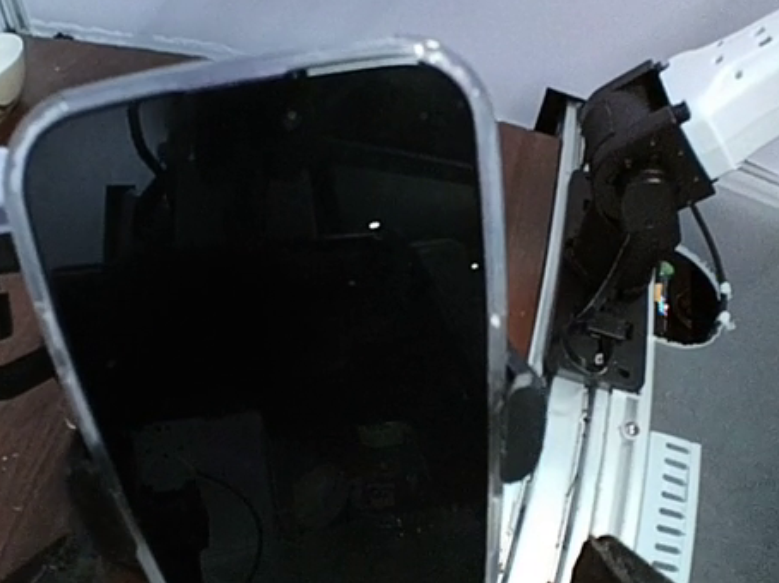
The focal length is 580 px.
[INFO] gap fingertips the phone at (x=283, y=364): 1.6 in
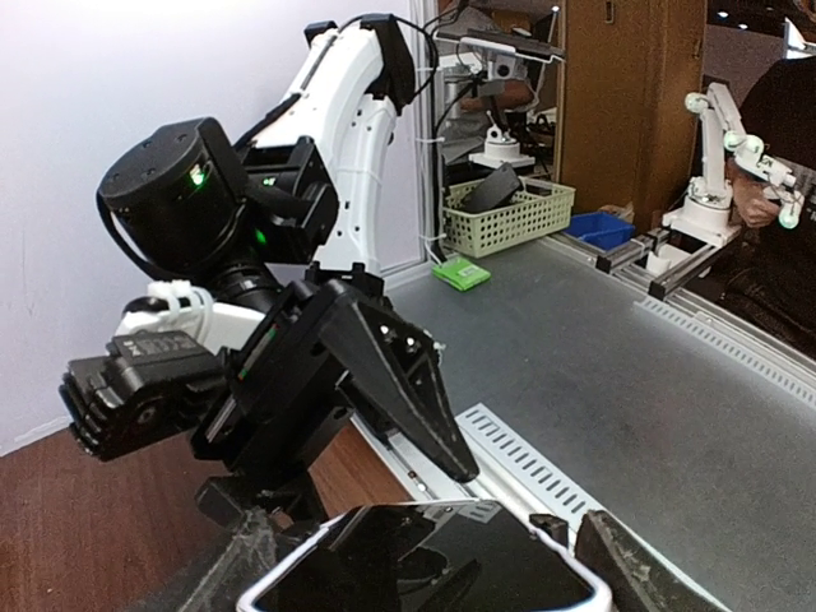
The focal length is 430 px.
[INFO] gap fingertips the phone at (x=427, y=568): 0.6 in
